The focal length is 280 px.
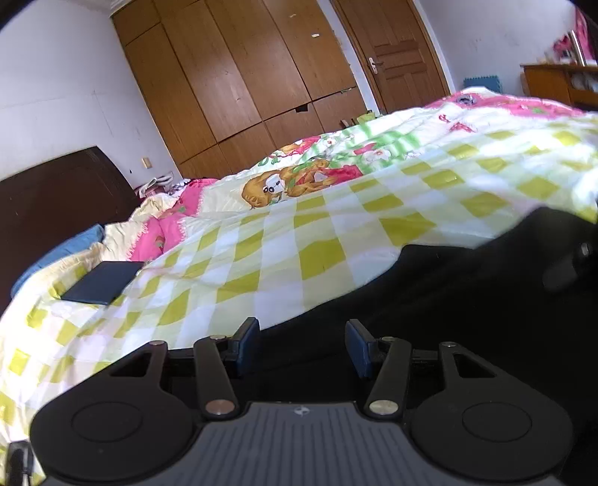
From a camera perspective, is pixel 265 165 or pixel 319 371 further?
pixel 265 165

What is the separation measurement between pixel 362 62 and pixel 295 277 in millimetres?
2644

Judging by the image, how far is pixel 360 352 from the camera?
10.9 cm

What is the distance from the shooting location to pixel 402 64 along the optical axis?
2.085 m

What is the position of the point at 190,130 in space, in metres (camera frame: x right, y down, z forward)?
(-0.903, -1.036, 1.983)

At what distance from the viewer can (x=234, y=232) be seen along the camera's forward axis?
488mm

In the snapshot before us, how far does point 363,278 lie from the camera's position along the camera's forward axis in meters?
0.254

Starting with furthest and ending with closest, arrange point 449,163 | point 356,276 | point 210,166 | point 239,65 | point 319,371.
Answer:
point 210,166 > point 239,65 > point 449,163 > point 356,276 > point 319,371

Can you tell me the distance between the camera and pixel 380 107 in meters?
2.310

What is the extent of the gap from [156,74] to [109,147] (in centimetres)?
93.6

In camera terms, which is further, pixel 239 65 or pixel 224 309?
pixel 239 65

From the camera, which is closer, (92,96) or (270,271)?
(270,271)

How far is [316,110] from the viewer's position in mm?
1932

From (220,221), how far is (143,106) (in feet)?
6.639

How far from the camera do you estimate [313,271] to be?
298 mm

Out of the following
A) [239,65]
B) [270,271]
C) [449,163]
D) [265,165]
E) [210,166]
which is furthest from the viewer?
[210,166]

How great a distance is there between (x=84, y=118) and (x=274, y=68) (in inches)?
54.79

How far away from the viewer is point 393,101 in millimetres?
2273

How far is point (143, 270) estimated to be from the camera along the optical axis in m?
0.580

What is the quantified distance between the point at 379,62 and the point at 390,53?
0.155m

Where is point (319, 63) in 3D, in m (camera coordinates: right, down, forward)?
(0.131, -1.467, 1.752)

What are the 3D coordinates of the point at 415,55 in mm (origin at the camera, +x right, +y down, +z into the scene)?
(1097, -1953, 2027)

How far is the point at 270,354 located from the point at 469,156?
46.3cm
